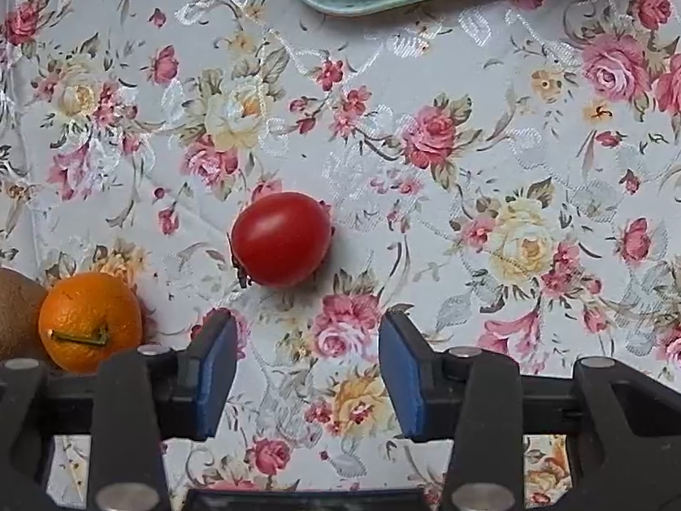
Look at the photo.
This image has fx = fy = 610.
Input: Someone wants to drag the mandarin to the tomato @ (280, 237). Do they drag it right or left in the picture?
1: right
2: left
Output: 1
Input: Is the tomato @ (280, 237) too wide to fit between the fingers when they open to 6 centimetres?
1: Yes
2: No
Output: 2
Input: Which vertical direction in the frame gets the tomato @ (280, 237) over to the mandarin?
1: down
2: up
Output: 1
